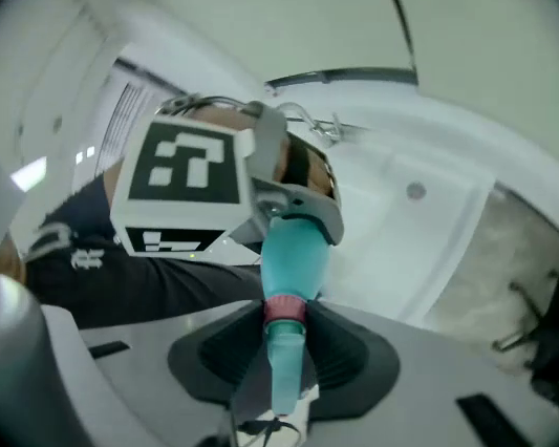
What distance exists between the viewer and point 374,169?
42.1 centimetres

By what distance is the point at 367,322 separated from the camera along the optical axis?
0.053 m

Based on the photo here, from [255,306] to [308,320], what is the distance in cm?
3.0

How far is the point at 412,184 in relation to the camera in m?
0.346

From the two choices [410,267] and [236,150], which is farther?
[410,267]

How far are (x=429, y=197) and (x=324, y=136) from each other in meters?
0.377

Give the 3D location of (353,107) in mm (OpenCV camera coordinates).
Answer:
(574, -904, 1003)

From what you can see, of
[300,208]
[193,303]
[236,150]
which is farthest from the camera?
[193,303]

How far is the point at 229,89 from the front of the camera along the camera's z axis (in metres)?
1.828

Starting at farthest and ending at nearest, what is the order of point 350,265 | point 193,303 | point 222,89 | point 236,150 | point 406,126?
point 222,89
point 406,126
point 350,265
point 193,303
point 236,150

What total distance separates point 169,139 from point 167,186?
3.4cm

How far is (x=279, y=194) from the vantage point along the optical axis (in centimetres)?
11.7

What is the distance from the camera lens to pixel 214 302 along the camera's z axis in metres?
0.212

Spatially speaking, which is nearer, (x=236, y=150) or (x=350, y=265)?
(x=236, y=150)

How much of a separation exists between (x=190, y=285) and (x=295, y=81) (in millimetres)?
2112

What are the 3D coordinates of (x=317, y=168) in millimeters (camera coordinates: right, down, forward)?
(34, -50, 137)

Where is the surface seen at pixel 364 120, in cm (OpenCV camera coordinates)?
(60.7, -74.6, 94.0)

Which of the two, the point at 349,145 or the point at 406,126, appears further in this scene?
the point at 406,126

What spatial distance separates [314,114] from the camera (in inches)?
49.30

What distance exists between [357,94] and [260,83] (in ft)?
4.352

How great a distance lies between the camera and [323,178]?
138 millimetres

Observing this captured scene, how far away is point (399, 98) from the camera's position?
765mm

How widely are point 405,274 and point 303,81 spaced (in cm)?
198.0
